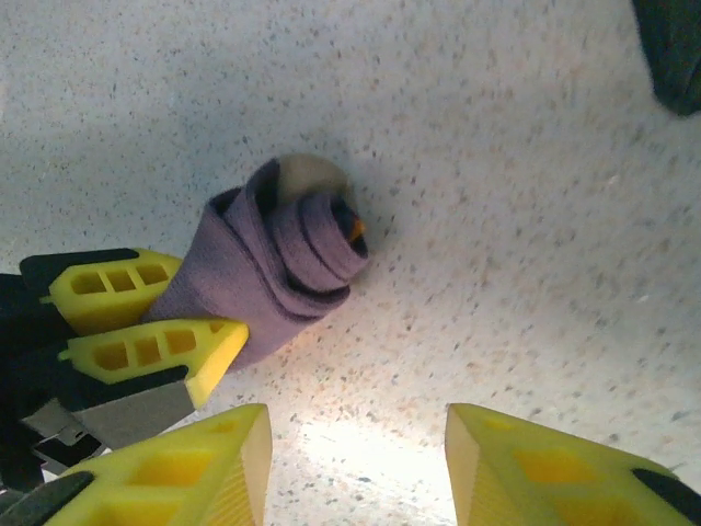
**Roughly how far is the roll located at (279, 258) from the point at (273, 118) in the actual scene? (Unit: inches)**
4.3

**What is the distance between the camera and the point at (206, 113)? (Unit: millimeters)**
255

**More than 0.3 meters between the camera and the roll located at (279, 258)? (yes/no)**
No

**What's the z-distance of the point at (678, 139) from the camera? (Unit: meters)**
0.146

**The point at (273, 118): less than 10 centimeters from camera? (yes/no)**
No

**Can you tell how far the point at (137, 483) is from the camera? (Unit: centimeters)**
6.6

